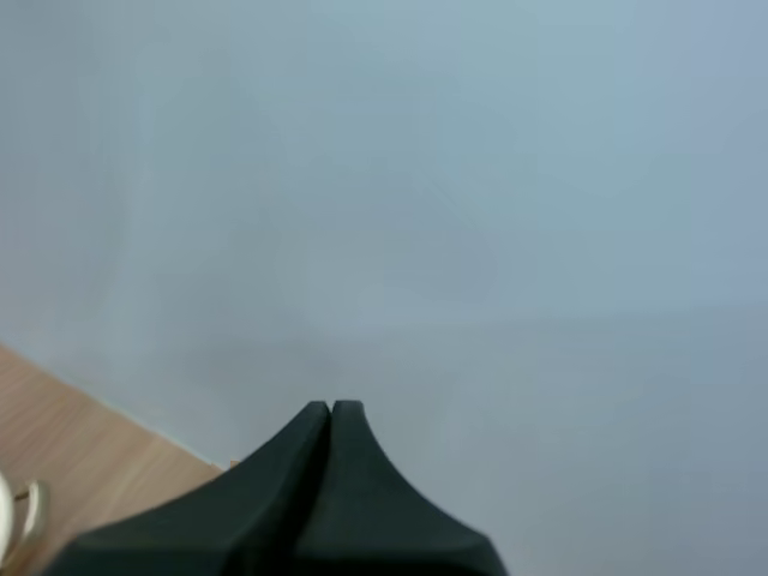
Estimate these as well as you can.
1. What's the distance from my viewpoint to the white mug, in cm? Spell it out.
Thirty-one centimetres
